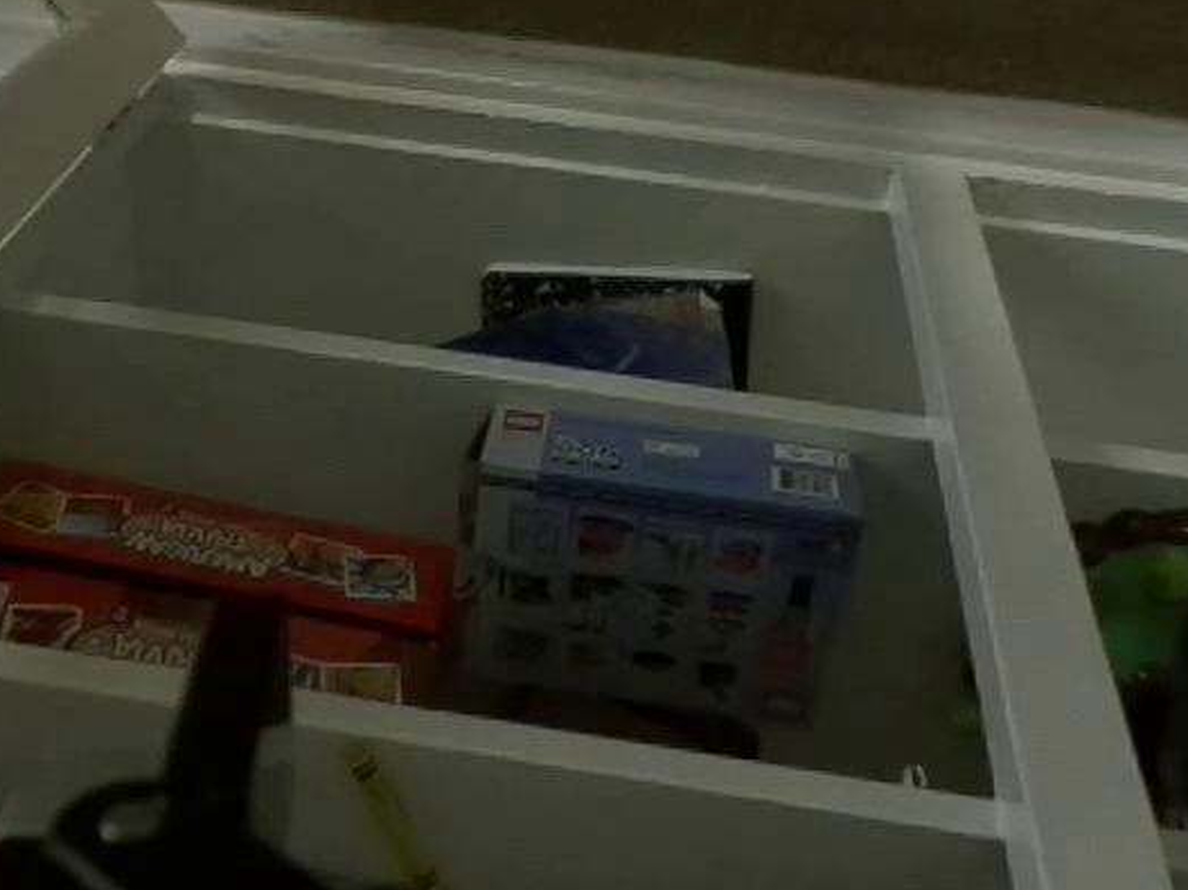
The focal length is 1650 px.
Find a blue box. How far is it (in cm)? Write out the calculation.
Pixel: (661, 537)
Endpoints: (463, 534), (847, 591)
Apparent span = sqrt((847 - 463)^2 + (591 - 534)^2) = 388 px
Real span ≈ 19.7 cm
Distance from the camera = focal length * real span / apparent span = 1650 * 19.7 / 388 = 83.8 cm
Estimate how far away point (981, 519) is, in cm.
74.5
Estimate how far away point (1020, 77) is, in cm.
116.6
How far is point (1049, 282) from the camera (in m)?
1.123
